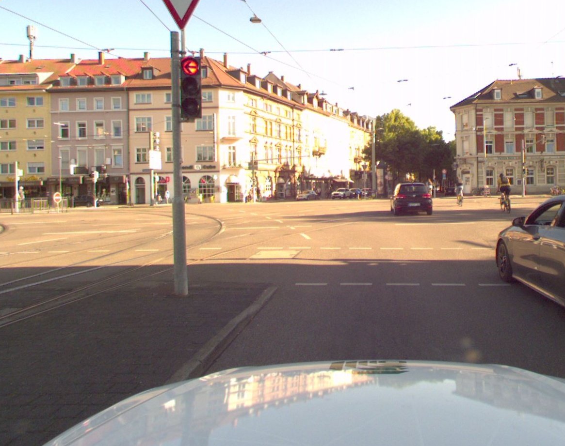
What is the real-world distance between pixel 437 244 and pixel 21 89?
65.0m

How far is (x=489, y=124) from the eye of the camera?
53.3m

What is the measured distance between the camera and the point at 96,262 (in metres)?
10.1

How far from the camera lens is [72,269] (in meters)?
9.37

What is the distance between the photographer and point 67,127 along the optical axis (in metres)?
63.1

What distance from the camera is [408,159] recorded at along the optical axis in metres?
66.0

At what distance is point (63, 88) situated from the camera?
62.5m

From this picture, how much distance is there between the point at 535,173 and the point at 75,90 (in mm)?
57388

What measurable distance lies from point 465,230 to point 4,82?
67000 millimetres

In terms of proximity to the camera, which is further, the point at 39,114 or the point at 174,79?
the point at 39,114

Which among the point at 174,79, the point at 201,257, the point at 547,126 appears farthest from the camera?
the point at 547,126

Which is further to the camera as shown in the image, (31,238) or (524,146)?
(524,146)

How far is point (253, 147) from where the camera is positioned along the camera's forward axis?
63.3m

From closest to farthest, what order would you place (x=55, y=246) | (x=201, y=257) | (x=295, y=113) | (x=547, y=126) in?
(x=201, y=257) → (x=55, y=246) → (x=547, y=126) → (x=295, y=113)

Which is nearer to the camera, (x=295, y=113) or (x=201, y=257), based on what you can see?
(x=201, y=257)

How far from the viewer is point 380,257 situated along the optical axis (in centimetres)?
928

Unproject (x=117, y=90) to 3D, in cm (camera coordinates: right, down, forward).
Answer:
(-1966, -1632, 6131)

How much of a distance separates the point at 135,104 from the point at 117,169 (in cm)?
820

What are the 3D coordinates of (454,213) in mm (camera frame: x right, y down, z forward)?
(7979, -398, 20624)

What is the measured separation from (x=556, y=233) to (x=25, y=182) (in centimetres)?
6704

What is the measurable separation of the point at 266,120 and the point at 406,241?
187ft

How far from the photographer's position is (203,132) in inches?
2358

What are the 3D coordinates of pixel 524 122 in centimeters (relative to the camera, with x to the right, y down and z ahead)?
(2955, -1200, 5225)
